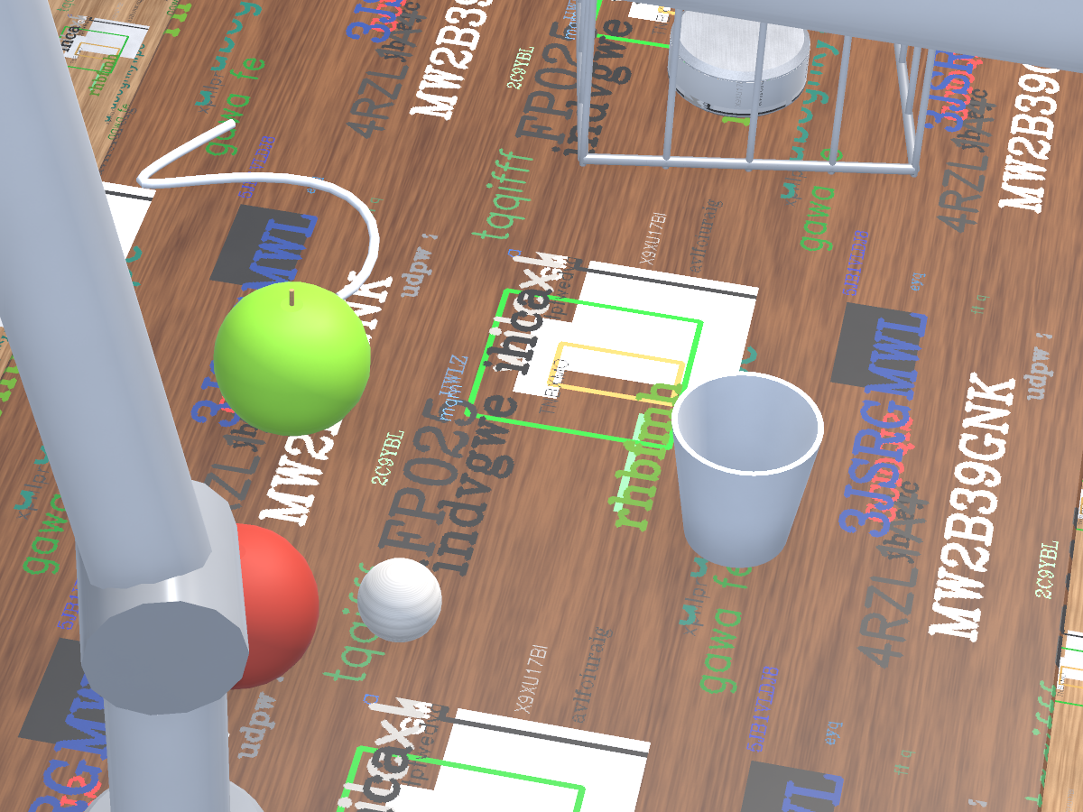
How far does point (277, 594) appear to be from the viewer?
5.613 ft

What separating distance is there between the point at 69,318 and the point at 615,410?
0.59 m

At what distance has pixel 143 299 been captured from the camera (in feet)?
6.46

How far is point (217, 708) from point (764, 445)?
407 millimetres

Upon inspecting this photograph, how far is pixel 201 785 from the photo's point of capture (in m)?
1.58

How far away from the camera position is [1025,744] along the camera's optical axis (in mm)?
1749

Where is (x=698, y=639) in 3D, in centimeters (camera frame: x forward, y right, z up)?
(179.3, 8.0, -12.0)

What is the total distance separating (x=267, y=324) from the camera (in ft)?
6.05

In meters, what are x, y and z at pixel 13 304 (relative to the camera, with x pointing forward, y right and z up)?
(1.374, -0.207, 0.040)

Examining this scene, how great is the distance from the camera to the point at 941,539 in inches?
73.01

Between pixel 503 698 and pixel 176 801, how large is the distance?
233mm

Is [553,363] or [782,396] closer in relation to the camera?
[782,396]

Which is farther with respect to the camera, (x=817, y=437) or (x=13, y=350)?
(x=817, y=437)

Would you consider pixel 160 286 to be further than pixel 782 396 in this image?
Yes

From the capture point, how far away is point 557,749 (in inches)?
68.28

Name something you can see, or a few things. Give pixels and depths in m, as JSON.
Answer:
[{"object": "ball", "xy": [399, 600], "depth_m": 1.754}]

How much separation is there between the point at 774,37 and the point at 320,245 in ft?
1.04

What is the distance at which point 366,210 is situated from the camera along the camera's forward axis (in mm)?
2025
